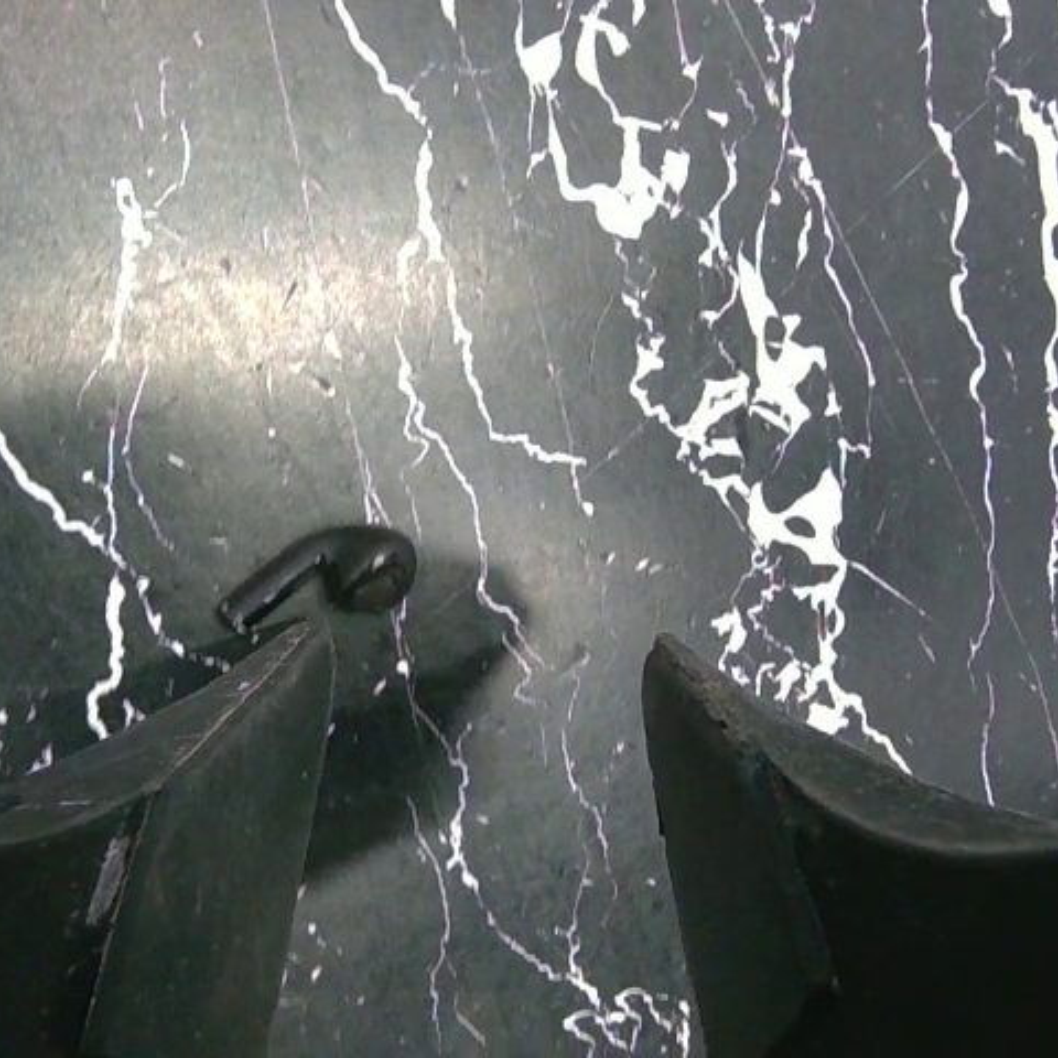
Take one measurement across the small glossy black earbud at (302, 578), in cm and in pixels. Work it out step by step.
Physical size ≈ 3.0 cm
Edges: (238, 588), (414, 561)
Size in pixels = √((414 − 238)² + (588 − 561)²) = 178 px
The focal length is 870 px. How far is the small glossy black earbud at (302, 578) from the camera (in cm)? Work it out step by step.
Depth = focal length × physical size / size in pixels = 870 × 3.0 / 178 = 14.7 cm
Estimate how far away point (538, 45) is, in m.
0.156
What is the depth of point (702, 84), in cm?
17.1
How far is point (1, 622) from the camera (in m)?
0.131
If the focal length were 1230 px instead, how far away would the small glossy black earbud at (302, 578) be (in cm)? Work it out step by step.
Depth = focal length × physical size / size in pixels = 1230 × 3.0 / 178 = 20.7 cm
